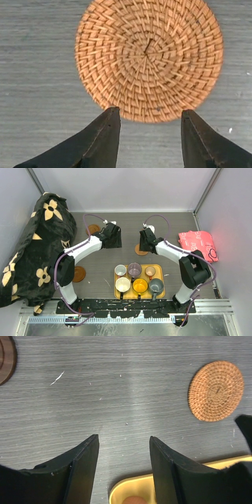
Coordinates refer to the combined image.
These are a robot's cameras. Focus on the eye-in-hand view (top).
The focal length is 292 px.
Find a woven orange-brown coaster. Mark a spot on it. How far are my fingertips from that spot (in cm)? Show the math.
Where the fingertips would meet: pixel (149, 114), depth ≈ 14.9 cm
Woven orange-brown coaster: pixel (149, 49), depth ≈ 19.4 cm
Ahead = object depth - fingertip depth = 19.4 - 14.9 = 4.5 cm
Right of the fingertips ≈ -0.1 cm
Down from the fingertips ≈ -3.8 cm
Total distance = √(ahead² + right² + down²) = √(4.5² + (-0.1)² + (-3.8)²) = 5.9 cm
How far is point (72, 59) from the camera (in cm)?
20.5
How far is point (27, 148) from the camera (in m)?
0.22
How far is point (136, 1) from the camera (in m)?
0.19
